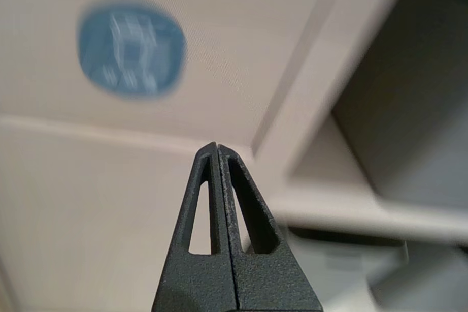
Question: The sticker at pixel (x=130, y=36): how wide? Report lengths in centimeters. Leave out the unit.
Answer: 9.7

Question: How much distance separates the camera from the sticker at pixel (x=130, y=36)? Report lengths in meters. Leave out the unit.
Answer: 0.299

